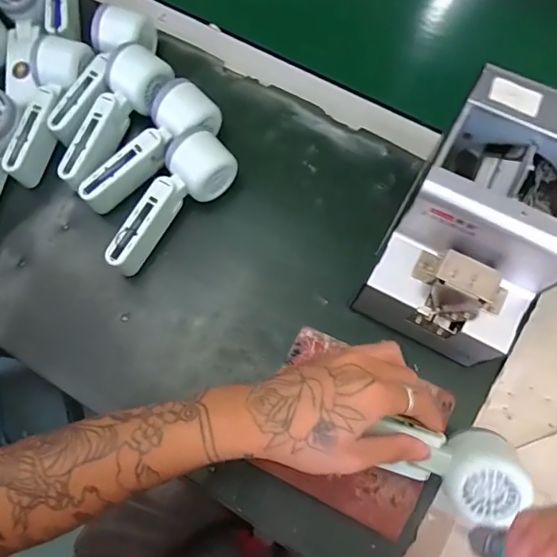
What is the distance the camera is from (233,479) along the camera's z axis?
0.399 meters

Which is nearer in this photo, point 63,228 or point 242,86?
point 63,228

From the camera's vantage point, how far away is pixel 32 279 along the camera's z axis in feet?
1.544

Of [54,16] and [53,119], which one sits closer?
[53,119]

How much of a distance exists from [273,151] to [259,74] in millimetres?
103

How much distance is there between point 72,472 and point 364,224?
36.2cm

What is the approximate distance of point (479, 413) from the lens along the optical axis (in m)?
0.428

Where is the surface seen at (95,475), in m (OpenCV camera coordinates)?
(-0.127, 0.137, 0.295)

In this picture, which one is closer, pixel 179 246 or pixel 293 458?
pixel 293 458

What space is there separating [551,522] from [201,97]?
1.529 feet

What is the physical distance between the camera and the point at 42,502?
28.6cm

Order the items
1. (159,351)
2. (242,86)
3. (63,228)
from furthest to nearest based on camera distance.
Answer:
(242,86), (63,228), (159,351)

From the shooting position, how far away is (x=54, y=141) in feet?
1.657

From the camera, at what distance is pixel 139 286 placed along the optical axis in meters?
0.477

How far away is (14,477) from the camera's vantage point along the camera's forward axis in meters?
0.289

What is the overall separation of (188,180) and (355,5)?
0.394 m

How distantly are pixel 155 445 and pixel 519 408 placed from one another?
33.4cm

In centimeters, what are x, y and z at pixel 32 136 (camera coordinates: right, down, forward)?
(-26.5, -15.1, 48.3)

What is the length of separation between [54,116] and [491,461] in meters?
0.528

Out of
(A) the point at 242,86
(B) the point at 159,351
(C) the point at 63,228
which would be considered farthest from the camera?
(A) the point at 242,86

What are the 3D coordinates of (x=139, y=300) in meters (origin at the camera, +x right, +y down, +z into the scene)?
(-0.147, 0.023, 0.468)

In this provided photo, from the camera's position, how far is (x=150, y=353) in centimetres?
44.4

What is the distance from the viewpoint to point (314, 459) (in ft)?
0.983
